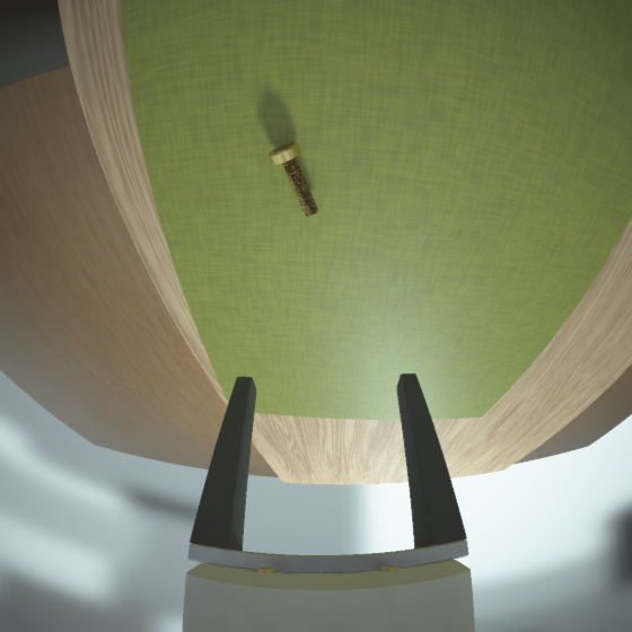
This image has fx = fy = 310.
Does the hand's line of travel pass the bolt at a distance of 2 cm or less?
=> no
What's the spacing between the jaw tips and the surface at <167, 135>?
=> 18.4 cm
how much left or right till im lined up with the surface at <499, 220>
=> 13.4 cm to the right
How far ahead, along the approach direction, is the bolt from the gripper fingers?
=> 11.4 cm
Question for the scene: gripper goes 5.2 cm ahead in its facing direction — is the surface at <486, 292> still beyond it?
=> yes
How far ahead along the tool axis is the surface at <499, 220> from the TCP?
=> 12.2 cm
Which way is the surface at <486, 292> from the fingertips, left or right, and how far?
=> 15.1 cm to the right
